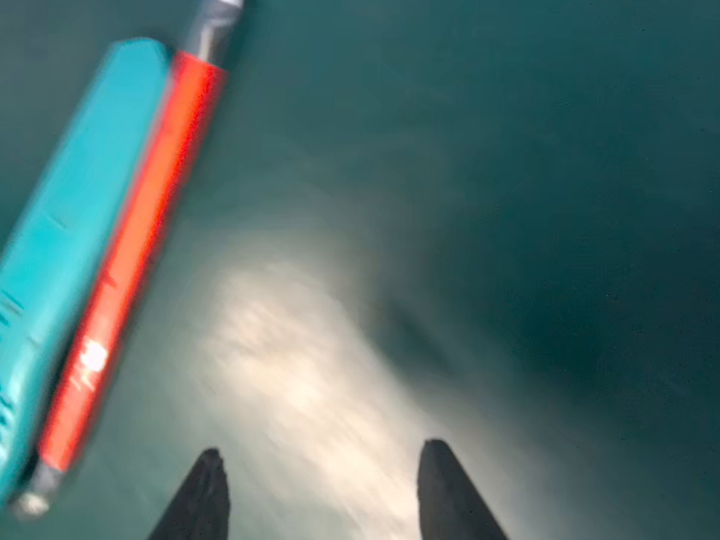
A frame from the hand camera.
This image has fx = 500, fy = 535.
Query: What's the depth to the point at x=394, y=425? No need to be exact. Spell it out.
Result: One hundred thirty-six millimetres.
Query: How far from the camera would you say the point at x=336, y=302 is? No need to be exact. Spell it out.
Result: One hundred thirty-five millimetres.
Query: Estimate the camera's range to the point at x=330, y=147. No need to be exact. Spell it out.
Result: One hundred thirty millimetres.
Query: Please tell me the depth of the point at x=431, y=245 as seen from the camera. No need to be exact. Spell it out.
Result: One hundred twenty-eight millimetres.
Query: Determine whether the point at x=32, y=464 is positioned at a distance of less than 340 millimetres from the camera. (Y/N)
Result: Y.
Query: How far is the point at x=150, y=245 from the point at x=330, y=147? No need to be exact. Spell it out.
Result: Sixty millimetres.
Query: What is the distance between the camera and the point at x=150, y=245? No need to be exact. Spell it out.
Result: One hundred forty-one millimetres.
